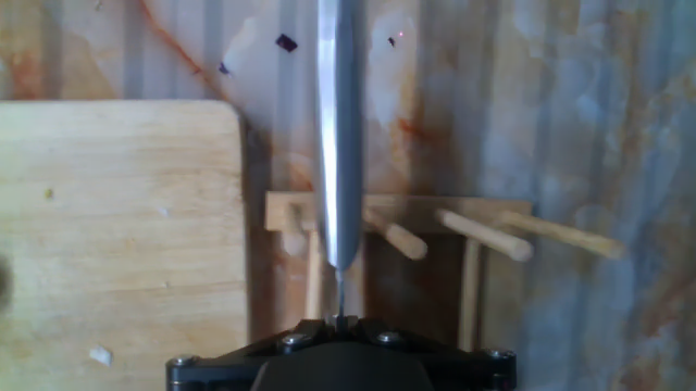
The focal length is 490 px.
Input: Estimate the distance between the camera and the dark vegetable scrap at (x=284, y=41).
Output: approx. 27.3 cm
